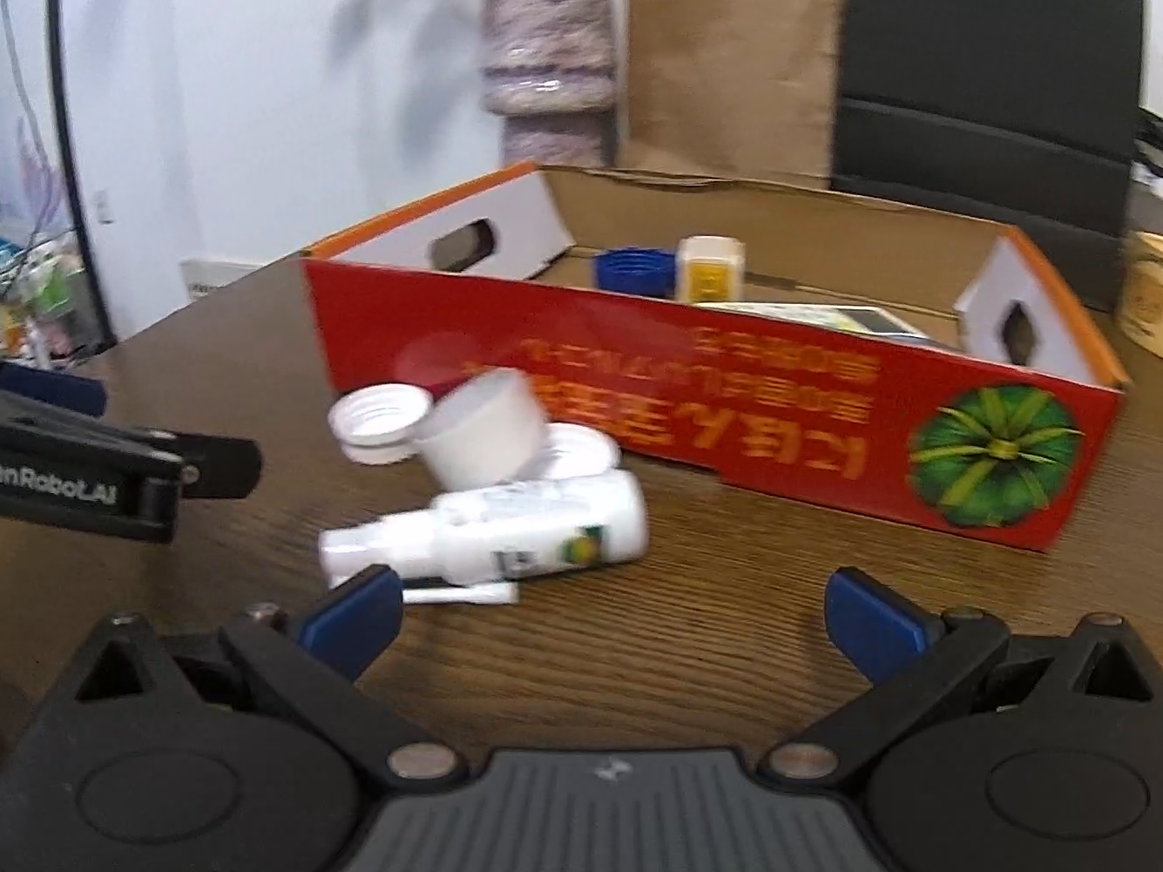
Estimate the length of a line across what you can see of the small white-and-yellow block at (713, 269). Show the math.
Actual span ≈ 3.6 cm
Opposite edges: (676, 268), (744, 271)
Span in pixels = √((744 − 676)² + (271 − 268)²) = 68 px
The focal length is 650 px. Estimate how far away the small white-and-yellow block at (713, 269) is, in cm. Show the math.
Distance from the camera = focal length × actual span ÷ span in pixels = 650 × 3.6 ÷ 68 = 34.4 cm
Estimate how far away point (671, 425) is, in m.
0.228
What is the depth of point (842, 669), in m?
0.164
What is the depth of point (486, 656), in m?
0.170
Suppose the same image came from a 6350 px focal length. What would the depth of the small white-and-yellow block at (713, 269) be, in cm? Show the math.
Distance from the camera = focal length × actual span ÷ span in pixels = 6350 × 3.6 ÷ 68 = 336.2 cm
